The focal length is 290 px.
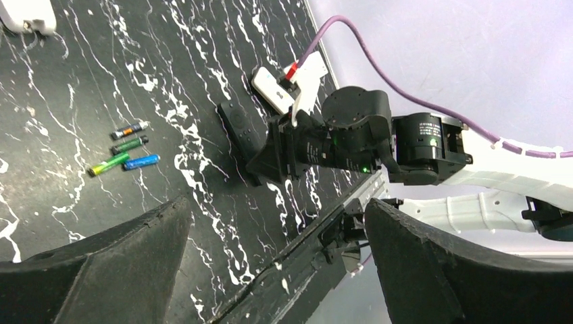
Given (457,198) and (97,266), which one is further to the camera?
(457,198)

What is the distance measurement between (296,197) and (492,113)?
50.1cm

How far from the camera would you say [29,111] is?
284 millimetres

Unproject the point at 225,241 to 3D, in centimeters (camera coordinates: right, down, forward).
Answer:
(-8.1, 11.1, 42.2)

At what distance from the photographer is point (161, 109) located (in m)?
0.393

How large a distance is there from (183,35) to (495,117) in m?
0.685

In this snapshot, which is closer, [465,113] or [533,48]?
[533,48]

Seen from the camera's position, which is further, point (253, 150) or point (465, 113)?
point (465, 113)

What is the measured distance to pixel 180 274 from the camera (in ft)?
1.188

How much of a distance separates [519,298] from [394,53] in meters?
0.797

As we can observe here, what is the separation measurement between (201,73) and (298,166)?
211 millimetres

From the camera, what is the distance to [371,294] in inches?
27.45

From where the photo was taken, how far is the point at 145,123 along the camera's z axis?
362 millimetres

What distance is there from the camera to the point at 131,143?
1.131 ft

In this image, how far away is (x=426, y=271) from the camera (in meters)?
0.085

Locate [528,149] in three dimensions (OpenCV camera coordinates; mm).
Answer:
(293, -18, 342)

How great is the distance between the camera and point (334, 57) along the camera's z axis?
0.837 meters
